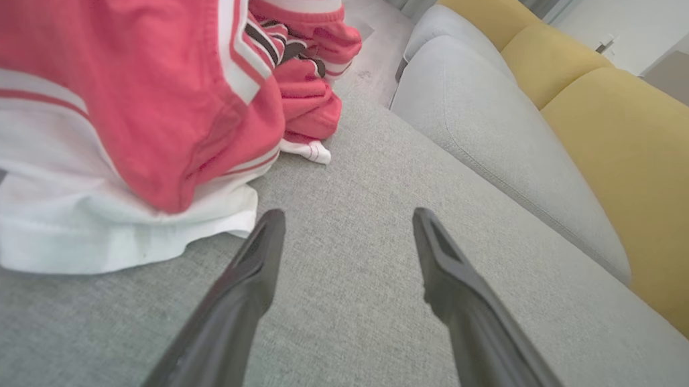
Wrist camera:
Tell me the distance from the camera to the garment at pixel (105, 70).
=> Somewhere near 11.8 cm.
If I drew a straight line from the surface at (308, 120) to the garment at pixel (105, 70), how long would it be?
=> It comes to 11.9 cm.
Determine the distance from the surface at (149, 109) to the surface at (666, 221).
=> I get 102.4 cm.
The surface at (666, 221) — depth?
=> Its depth is about 72.7 cm.
